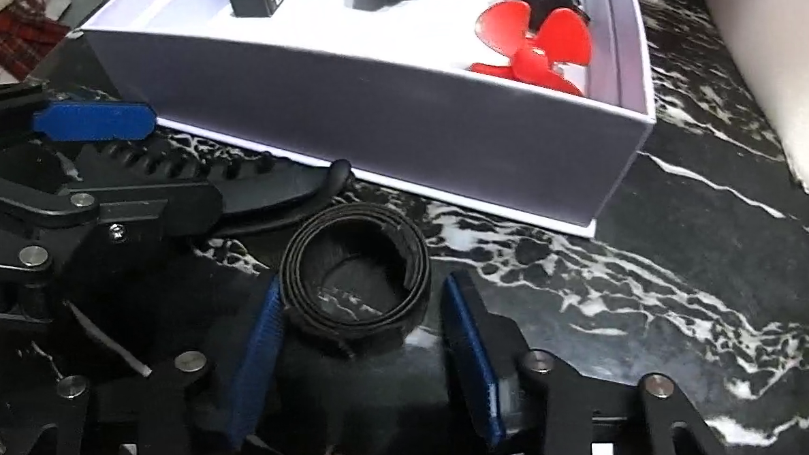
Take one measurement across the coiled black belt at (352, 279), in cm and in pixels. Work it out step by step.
Physical span ≈ 4.0 cm
Edges: (281, 279), (430, 279)
Span in pixels = 430 − 281 = 149 px
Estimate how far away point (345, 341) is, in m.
0.108
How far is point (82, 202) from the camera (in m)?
0.091
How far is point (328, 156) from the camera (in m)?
0.157
